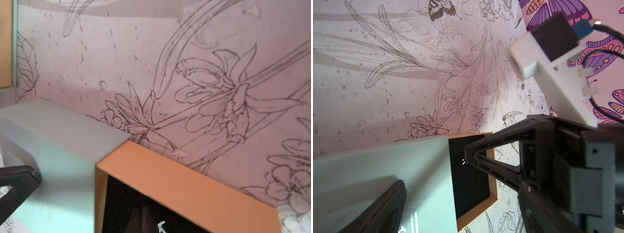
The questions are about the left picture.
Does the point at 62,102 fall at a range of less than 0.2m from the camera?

Yes

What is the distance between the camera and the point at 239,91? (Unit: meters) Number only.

0.088

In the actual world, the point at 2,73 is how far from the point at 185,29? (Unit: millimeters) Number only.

155

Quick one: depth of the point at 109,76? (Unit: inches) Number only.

4.6

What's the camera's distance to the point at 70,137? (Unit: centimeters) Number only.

10.8

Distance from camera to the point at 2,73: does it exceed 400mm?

No

